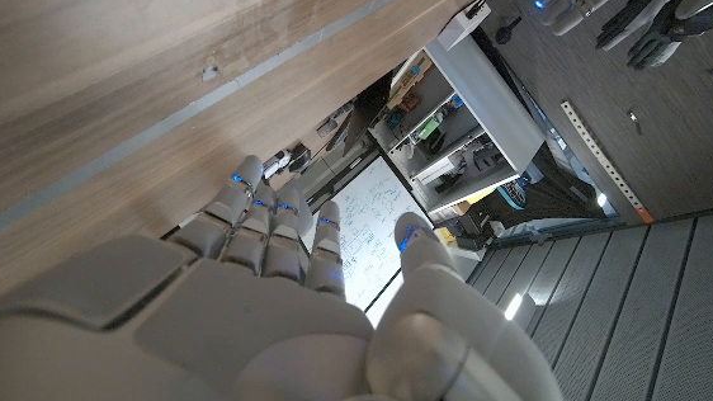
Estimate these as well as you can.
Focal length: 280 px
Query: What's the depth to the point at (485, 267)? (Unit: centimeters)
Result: 263.0
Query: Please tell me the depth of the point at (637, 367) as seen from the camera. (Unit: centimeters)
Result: 123.0
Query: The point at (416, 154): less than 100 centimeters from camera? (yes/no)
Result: no
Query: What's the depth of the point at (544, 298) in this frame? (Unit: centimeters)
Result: 187.5
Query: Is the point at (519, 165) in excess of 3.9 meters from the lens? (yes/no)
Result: no
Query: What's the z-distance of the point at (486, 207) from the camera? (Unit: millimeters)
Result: 2359
